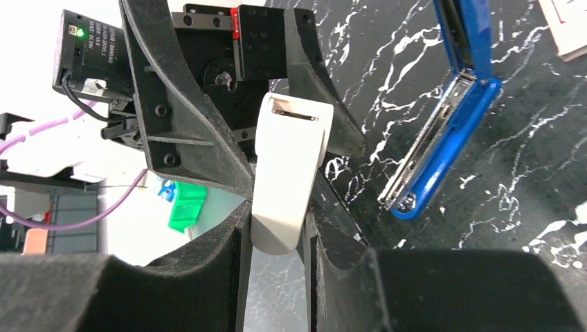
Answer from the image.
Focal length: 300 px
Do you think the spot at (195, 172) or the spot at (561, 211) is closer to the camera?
The spot at (195, 172)

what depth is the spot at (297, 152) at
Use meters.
0.113 m

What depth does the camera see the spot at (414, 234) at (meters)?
0.303 m

